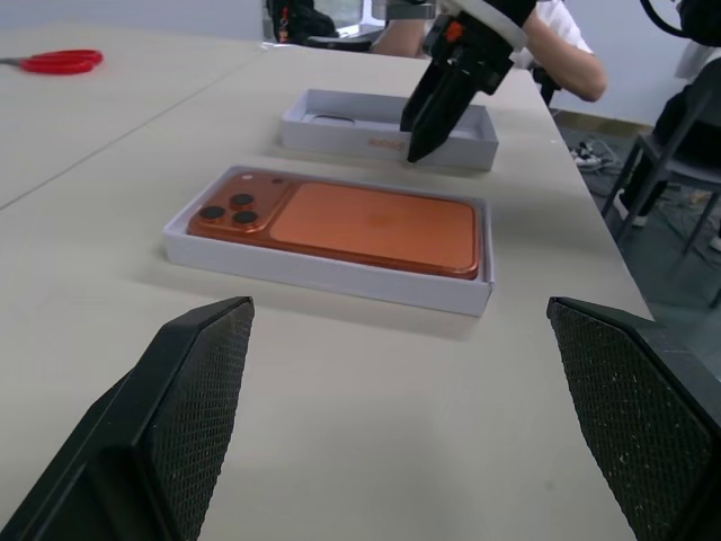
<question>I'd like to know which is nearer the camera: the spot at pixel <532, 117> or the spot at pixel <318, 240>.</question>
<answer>The spot at pixel <318, 240></answer>
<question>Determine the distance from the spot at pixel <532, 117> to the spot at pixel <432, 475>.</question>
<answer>About 43.8 centimetres</answer>
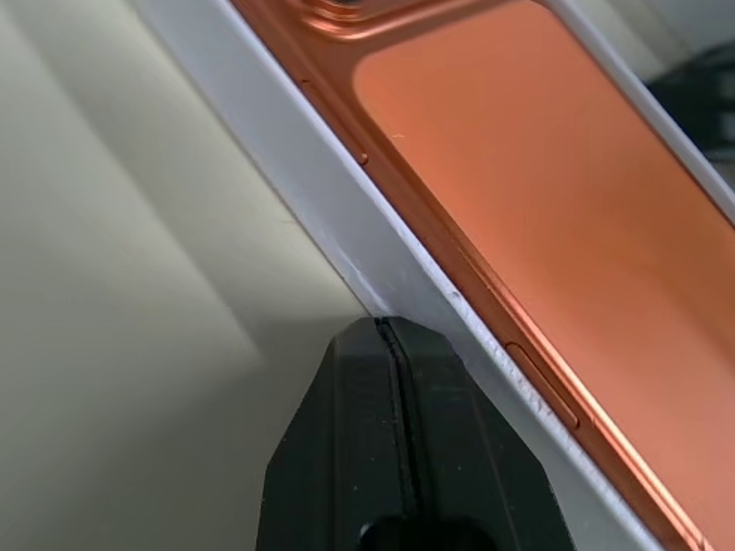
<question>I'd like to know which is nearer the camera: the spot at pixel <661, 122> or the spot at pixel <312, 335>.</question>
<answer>The spot at pixel <312, 335></answer>
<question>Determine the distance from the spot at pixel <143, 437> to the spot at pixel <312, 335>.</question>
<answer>About 3.0 centimetres</answer>
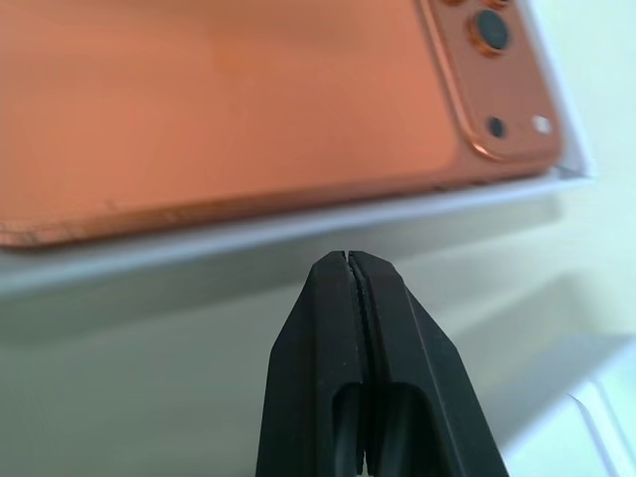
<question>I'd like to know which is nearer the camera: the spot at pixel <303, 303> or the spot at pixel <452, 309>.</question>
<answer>The spot at pixel <303, 303></answer>
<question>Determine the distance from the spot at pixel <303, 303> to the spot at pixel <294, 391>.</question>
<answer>About 1.8 centimetres</answer>
